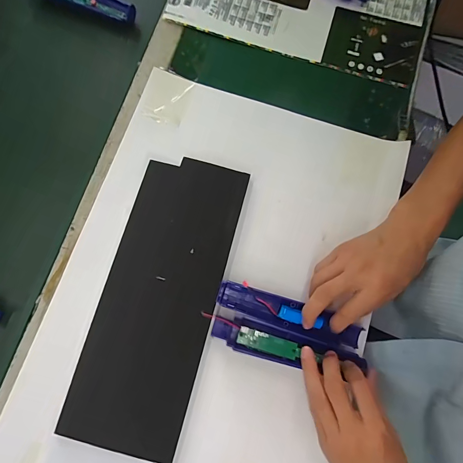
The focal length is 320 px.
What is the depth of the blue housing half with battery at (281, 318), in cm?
36.9
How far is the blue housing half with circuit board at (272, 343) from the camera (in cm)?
36.2
